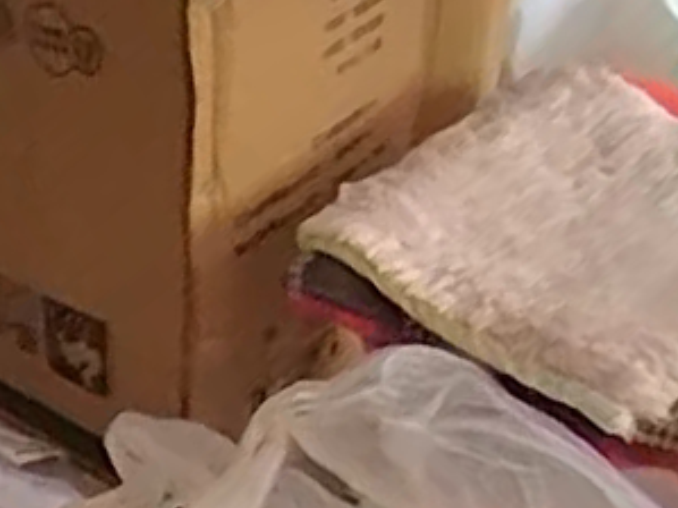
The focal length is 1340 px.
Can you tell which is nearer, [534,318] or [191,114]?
[534,318]

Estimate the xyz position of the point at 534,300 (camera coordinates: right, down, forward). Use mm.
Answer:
(95, 24, 685)

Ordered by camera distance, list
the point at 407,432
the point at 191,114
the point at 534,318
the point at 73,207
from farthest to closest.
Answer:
the point at 73,207, the point at 191,114, the point at 534,318, the point at 407,432

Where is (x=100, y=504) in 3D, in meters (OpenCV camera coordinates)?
(-0.137, 0.145, 0.759)

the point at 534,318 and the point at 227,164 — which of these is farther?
the point at 227,164

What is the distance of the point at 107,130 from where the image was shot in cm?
78.0

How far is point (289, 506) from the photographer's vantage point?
680 millimetres

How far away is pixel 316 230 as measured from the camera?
0.739 m

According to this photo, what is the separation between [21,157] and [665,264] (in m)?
0.389

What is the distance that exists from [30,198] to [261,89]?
0.596 feet

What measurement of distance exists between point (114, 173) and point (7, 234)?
118 millimetres

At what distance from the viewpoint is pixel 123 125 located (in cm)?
76.9

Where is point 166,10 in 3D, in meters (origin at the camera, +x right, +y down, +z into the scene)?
(-0.091, -0.128, 0.707)

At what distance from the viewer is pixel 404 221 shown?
0.738 m

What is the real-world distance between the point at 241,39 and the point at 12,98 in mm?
172

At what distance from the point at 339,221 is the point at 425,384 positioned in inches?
4.87

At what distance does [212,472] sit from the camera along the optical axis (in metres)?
0.680

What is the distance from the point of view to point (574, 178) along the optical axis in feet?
2.589

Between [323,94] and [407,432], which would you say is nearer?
[407,432]

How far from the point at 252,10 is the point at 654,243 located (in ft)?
0.801

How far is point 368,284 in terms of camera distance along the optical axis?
0.703 meters

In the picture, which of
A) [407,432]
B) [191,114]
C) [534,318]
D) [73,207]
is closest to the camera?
[407,432]

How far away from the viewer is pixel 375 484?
0.633 meters
